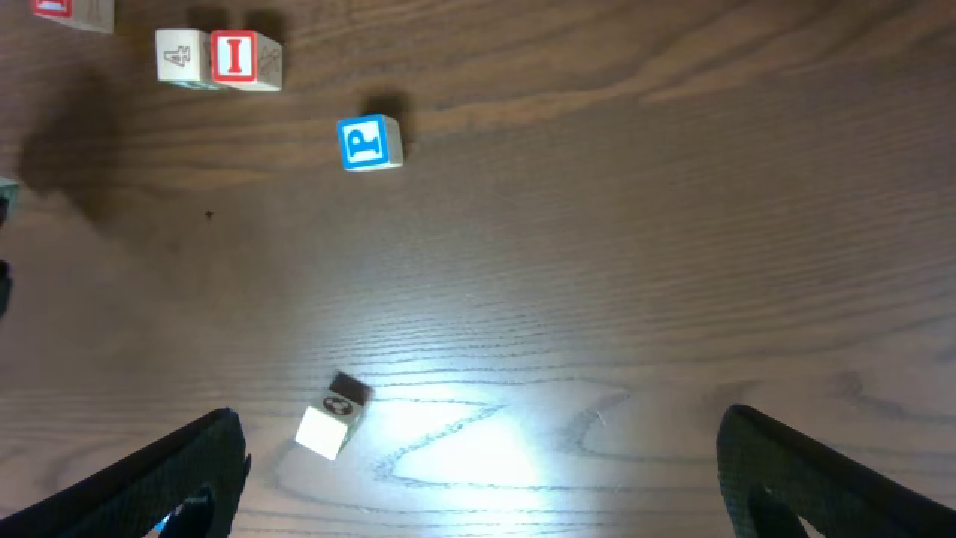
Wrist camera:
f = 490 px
The pale cube at (332, 416) has a width of 0.033 meters.
The camera sees the pale cube at (332, 416) at a depth of 0.326 meters.
In this image, the depth of the green-faced cube at (181, 56) is roughly 0.298 meters.
